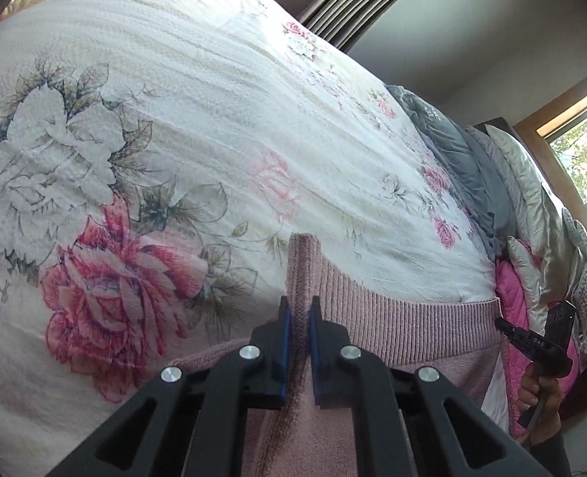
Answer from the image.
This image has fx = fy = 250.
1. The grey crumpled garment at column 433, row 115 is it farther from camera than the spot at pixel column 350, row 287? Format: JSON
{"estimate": true}
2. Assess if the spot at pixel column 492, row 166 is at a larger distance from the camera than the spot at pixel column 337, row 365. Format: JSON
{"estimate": true}
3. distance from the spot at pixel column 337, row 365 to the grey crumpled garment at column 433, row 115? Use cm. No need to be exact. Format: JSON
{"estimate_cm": 110}
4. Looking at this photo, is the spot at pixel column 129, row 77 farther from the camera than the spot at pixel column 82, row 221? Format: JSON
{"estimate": true}
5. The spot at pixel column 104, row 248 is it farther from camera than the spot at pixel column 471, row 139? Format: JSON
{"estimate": false}
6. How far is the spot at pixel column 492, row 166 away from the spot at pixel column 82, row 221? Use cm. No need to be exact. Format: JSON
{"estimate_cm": 124}
